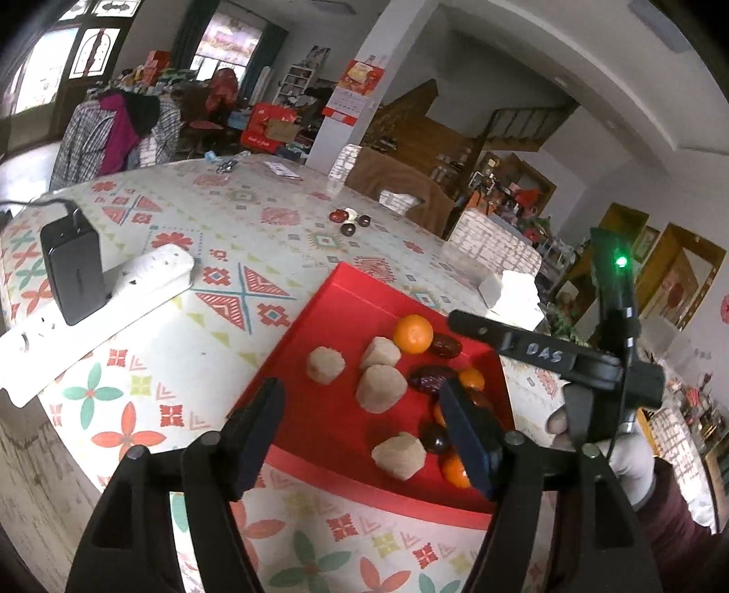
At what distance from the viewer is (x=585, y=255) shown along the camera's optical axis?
2955mm

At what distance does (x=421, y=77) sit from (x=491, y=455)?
5270 mm

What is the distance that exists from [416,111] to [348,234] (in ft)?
14.38

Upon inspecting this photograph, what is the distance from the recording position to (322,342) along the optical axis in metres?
0.25

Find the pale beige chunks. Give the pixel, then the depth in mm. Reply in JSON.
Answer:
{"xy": [381, 388], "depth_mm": 203}

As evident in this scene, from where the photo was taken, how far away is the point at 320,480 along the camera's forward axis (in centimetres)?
14.4

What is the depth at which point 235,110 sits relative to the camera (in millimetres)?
2498

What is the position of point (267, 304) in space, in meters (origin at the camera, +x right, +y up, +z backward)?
(-0.094, 0.003, -0.266)

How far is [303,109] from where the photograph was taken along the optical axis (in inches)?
87.42

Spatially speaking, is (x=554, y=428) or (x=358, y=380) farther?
(x=358, y=380)

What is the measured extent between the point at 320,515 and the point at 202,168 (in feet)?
2.09

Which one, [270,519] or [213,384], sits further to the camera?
[213,384]

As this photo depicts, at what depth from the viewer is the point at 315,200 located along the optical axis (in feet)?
1.87

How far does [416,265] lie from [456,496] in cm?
41.5

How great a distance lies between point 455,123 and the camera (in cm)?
376.0

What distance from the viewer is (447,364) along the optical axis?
314mm

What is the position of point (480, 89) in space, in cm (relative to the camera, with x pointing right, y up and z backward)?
(199.1, 369.0, -334.9)

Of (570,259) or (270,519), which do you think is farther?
(570,259)
